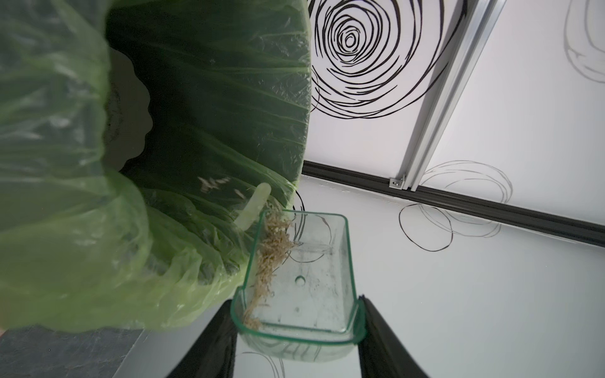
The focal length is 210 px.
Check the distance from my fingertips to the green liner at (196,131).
About 9.2 inches
